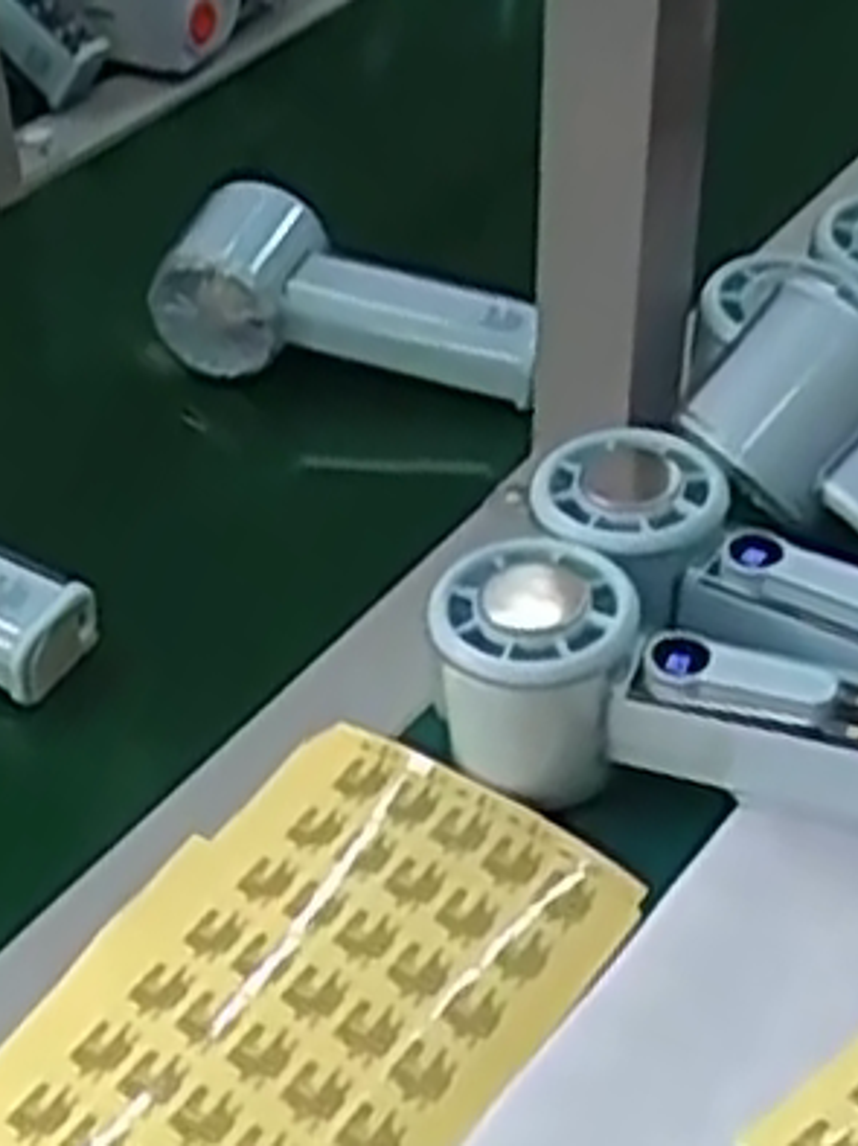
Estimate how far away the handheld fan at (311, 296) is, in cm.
66.5
